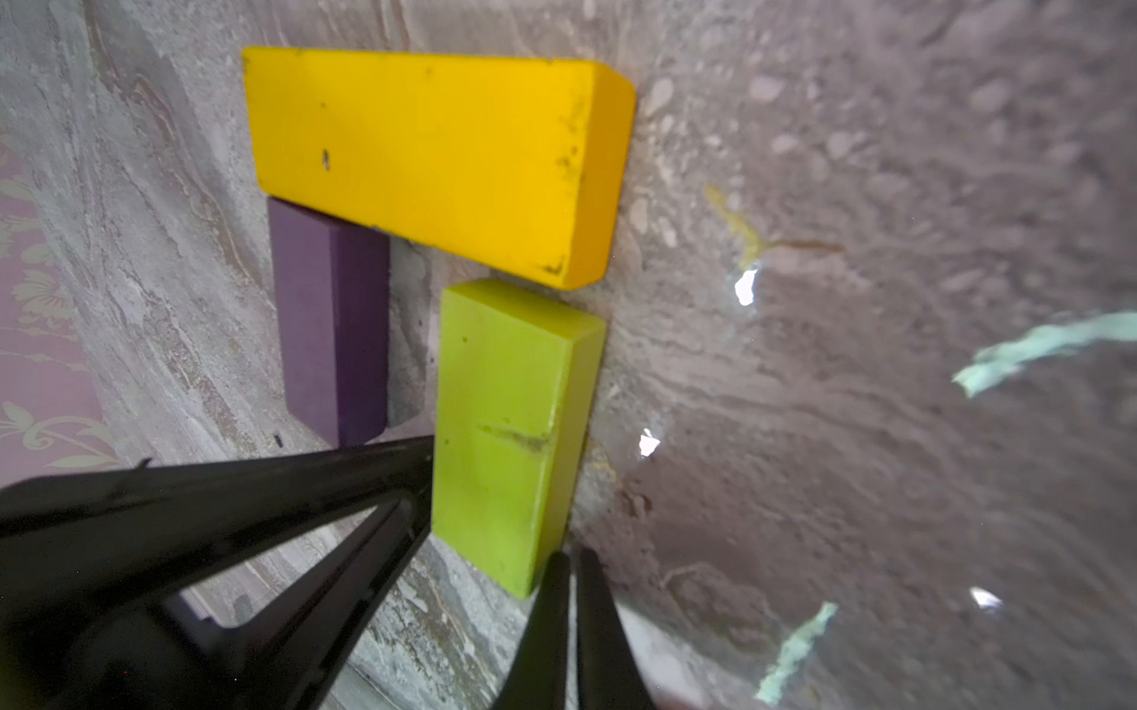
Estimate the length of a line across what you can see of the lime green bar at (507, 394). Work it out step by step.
Real size ≈ 6.1 cm
Opposite edges: (474, 564), (528, 292)
Size in the image = √((528 − 474)² + (564 − 292)²) = 277 px
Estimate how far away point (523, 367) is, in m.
0.072
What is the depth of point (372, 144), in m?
0.076
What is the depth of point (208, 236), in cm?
15.4
